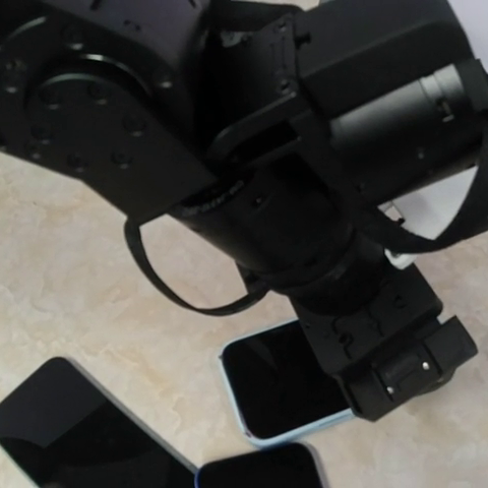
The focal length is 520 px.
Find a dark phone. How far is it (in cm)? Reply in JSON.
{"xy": [288, 467], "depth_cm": 28.8}
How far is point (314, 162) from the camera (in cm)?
16.7
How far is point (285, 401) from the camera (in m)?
0.315
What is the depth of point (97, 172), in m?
0.148
